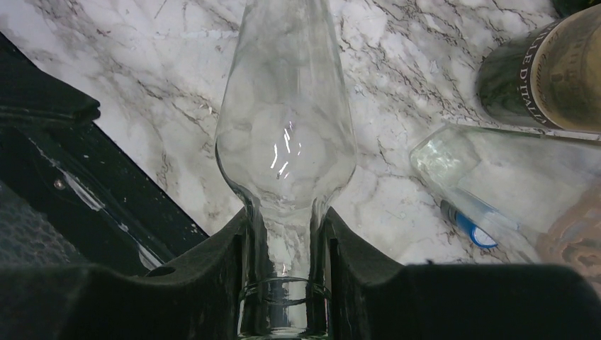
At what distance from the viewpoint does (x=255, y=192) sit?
0.377ft

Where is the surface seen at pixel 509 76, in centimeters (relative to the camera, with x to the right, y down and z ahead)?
(14.7, -6.7, 21.5)

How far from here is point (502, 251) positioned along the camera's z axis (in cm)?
30.2

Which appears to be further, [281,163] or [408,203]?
[408,203]

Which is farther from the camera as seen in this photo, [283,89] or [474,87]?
[474,87]

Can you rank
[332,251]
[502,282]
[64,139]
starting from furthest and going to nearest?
[64,139], [332,251], [502,282]

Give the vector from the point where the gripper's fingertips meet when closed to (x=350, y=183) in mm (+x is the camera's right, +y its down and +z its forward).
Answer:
(53, -7, 153)

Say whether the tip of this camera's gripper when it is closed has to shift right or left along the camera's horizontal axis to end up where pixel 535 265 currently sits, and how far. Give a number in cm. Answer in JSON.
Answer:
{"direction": "right", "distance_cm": 3.2}

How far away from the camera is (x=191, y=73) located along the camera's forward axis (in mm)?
296

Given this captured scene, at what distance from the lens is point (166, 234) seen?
33.3 cm

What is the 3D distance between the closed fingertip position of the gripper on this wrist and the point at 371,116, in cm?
17.1

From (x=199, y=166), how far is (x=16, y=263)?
0.26m

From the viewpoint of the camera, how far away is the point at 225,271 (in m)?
0.08

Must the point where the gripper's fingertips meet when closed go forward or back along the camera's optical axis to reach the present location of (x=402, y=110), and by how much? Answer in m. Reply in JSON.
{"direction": "forward", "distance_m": 0.135}

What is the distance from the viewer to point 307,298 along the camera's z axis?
0.10 meters

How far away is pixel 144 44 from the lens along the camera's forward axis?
11.59 inches

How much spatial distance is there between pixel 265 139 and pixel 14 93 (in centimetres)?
7.7

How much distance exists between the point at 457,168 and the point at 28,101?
0.996ft

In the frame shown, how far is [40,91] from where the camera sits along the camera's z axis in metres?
0.10

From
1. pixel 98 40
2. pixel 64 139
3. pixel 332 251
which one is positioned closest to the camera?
pixel 332 251

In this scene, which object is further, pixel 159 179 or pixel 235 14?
pixel 159 179

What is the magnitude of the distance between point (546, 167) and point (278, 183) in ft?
0.95

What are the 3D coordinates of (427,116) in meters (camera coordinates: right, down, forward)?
(0.116, -0.051, 0.283)

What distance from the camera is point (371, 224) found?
0.31 meters

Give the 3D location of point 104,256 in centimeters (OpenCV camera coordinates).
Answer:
(-22.2, 9.5, 34.2)

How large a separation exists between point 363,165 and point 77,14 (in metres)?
0.31

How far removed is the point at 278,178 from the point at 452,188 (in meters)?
0.24
